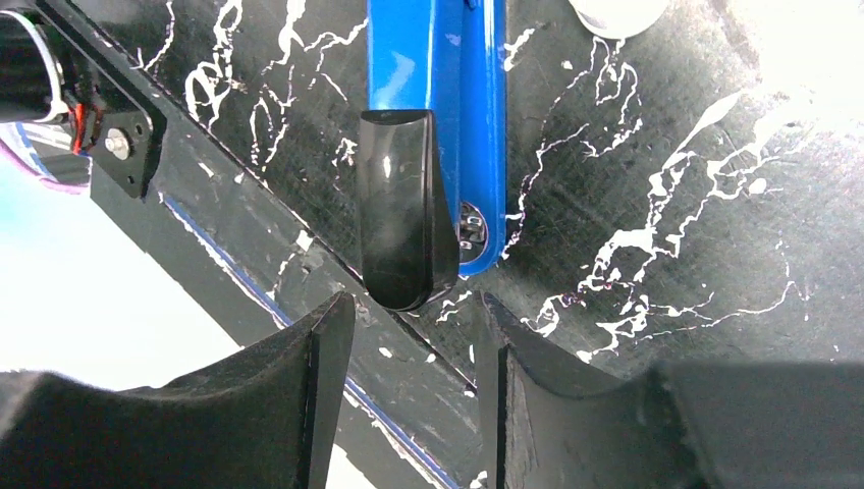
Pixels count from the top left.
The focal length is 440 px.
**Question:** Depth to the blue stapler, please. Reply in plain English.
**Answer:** Somewhere near 13 centimeters.

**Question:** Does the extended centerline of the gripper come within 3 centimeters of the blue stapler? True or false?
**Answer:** False

